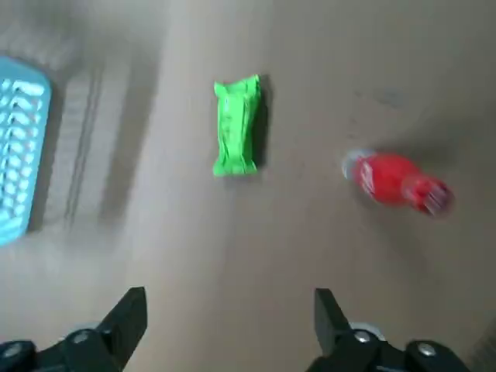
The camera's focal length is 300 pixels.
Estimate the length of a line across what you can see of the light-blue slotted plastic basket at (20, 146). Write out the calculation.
Actual size ≈ 24.3 cm
Opposite edges: (25, 63), (25, 231)
Size in pixels = 231 - 63 = 168 px
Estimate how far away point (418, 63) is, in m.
0.384
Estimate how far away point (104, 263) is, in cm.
46.6
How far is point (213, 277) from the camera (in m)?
0.457
